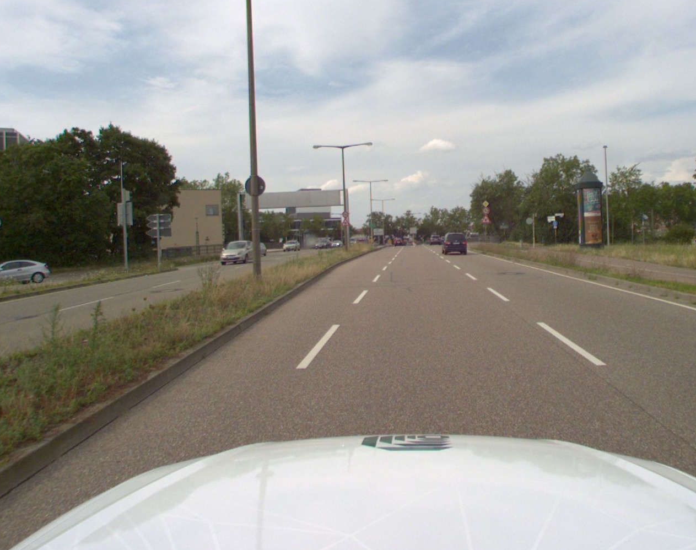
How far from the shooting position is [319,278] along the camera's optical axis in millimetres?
20357

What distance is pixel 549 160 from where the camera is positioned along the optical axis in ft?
203

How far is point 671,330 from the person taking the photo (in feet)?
25.9

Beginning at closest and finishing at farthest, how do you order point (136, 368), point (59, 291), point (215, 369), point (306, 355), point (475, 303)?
point (136, 368) → point (215, 369) → point (306, 355) → point (475, 303) → point (59, 291)

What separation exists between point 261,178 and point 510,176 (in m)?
62.1

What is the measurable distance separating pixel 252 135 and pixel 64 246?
110 ft

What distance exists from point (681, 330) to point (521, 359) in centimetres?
324

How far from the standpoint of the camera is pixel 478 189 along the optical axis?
239 feet

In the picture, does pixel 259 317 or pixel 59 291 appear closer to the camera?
pixel 259 317

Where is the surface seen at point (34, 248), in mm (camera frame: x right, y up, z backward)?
(-22763, 2036, -41677)

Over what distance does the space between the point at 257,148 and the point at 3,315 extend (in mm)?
7670

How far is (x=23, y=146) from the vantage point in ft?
162

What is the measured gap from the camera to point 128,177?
51102 mm

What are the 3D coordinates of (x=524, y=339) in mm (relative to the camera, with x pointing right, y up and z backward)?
(2594, -915, -7619)

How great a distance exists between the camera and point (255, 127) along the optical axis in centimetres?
1578

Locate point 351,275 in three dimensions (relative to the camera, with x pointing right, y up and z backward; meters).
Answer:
(0.25, 0.00, -21.21)

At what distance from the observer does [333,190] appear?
6071cm

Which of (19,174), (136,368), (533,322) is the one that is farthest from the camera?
(19,174)

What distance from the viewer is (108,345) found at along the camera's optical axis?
20.5 ft

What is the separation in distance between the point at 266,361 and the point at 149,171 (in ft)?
155

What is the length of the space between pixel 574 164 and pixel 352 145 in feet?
87.1

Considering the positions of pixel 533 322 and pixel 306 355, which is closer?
pixel 306 355

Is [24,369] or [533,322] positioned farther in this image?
[533,322]
